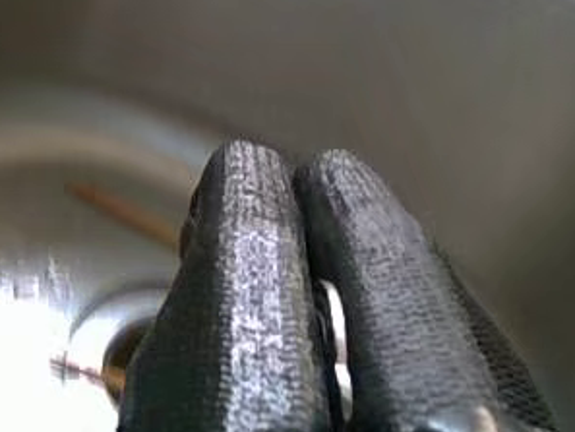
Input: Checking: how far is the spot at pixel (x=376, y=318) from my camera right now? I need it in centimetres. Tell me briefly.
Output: 6.7 cm, roughly.
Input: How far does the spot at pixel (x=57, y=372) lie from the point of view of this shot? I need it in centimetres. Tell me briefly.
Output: It's 37.6 cm away.
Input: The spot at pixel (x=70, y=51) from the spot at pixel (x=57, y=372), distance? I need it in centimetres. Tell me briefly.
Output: Looks like 17.4 cm.
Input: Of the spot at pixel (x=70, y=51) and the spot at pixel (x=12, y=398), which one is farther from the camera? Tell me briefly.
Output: That's the spot at pixel (x=70, y=51).
